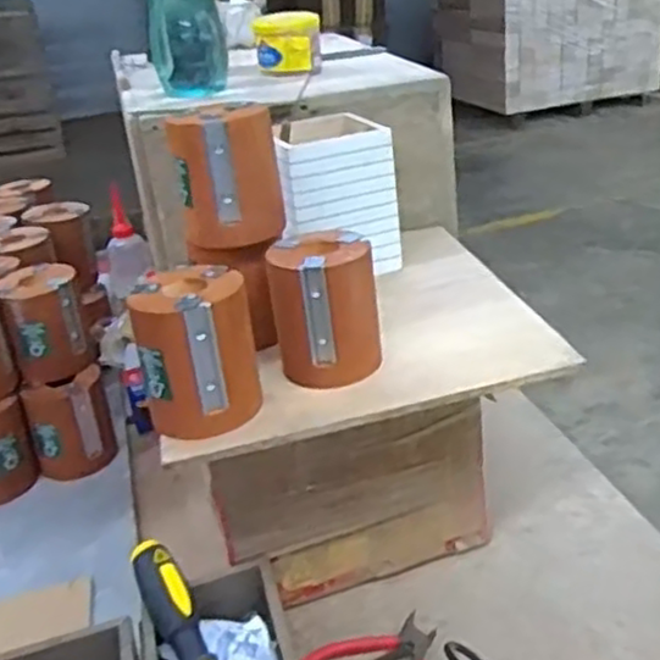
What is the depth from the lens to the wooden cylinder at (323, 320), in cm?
62.8
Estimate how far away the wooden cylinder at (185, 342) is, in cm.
57.6
